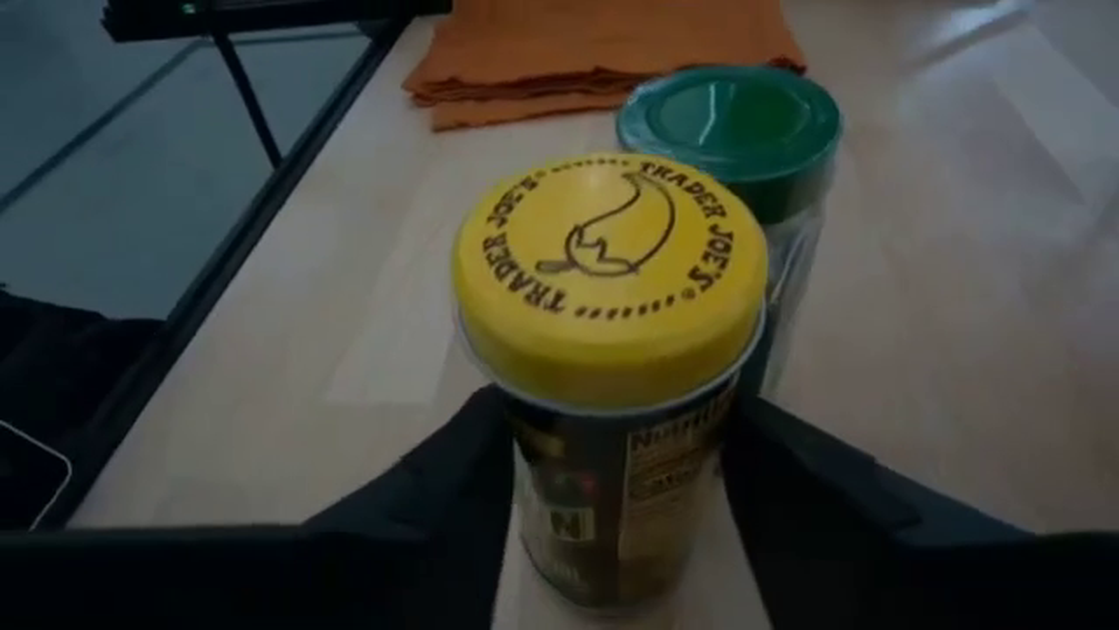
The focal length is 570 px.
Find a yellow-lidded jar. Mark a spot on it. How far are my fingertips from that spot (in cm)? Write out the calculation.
Where the fingertips would meet: pixel (620, 414), depth ≈ 10.9 cm
Yellow-lidded jar: pixel (607, 263), depth ≈ 7.4 cm
Forward = object depth - fingertip depth = 7.4 - 10.9 = -3.5 cm
Right of the fingertips ≈ -0.5 cm
Down from the fingertips ≈ -2.6 cm
Total distance = √(forward² + right² + down²) = √((-3.5)² + (-0.5)² + (-2.6)²) = 4.4 cm
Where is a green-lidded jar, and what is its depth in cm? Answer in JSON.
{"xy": [740, 121], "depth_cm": 10.7}
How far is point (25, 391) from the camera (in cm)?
18.8
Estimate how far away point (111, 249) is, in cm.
157.8
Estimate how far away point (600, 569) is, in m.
0.118
